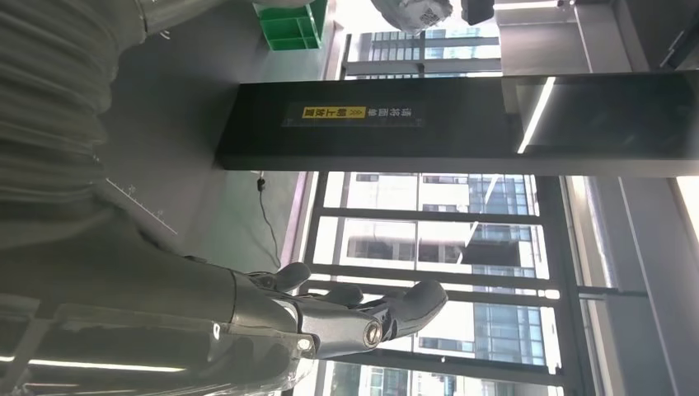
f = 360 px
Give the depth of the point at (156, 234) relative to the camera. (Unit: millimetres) About 418 millimetres.
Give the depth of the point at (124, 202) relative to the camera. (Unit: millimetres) About 367 millimetres.
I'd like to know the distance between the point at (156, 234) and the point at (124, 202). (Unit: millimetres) 63 millimetres or so.
